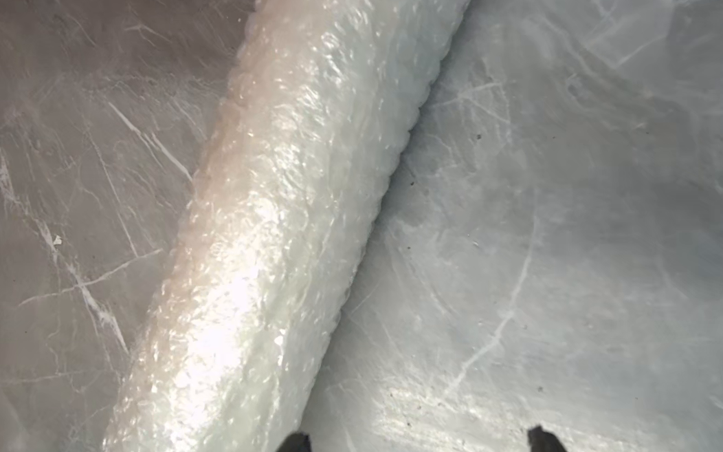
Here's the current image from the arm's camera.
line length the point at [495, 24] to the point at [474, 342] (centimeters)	12.4
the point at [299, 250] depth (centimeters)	17.4
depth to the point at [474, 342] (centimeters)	19.2
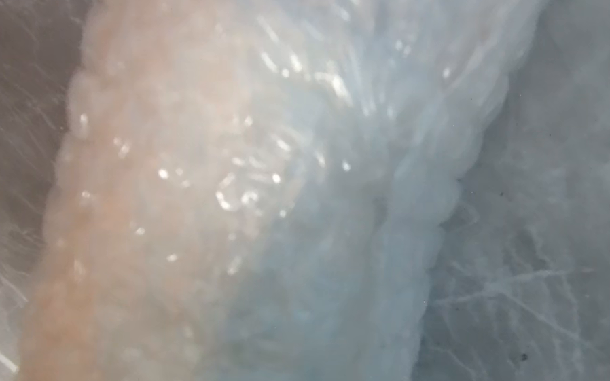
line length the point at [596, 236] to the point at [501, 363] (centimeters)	3.7
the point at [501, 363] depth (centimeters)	10.6
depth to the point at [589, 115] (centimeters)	10.0
